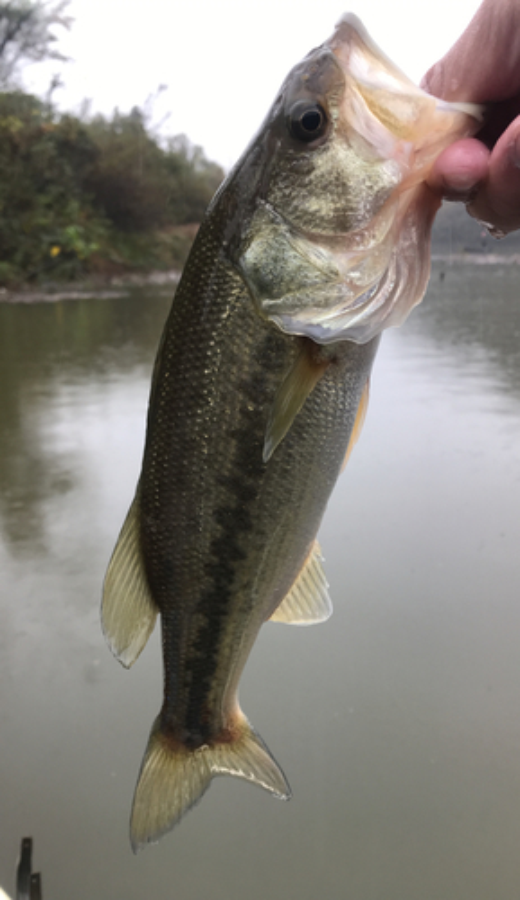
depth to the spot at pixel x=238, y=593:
32 cm
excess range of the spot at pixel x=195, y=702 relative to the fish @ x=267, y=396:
5 cm
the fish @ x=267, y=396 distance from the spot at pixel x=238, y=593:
8 cm
